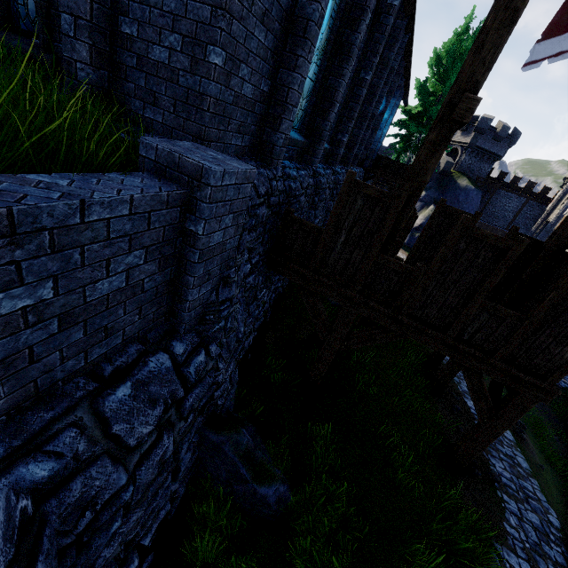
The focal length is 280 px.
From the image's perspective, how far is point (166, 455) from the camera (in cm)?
367

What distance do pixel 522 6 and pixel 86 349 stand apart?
681 cm

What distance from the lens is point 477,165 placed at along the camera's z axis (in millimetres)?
39750

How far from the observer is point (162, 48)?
3.92 metres

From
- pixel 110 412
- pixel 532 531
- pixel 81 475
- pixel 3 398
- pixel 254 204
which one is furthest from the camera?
pixel 532 531

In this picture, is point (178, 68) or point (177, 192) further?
point (178, 68)

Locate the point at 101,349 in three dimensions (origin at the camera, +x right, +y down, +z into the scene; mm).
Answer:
(-1874, 670, 2918)

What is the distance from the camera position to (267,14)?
4215 millimetres

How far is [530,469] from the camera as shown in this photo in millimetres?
8305

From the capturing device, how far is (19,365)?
2158 millimetres

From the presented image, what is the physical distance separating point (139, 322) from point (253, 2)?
448 centimetres

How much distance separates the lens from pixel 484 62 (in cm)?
416

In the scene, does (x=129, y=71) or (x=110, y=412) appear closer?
(x=110, y=412)

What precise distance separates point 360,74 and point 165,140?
9180 mm

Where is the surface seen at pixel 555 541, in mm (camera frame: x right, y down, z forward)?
(6112, 5812, 6402)

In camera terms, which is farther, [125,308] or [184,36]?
[184,36]

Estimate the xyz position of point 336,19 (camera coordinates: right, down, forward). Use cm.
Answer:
(120, -600, 643)

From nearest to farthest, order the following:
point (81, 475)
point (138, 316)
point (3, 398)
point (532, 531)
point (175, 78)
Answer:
point (3, 398) < point (81, 475) < point (138, 316) < point (175, 78) < point (532, 531)

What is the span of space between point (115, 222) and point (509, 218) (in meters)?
54.3

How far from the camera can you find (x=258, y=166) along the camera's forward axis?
5520 millimetres

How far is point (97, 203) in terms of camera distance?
2.15 meters

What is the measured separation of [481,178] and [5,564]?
171 ft

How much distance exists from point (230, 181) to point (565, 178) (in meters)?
53.1
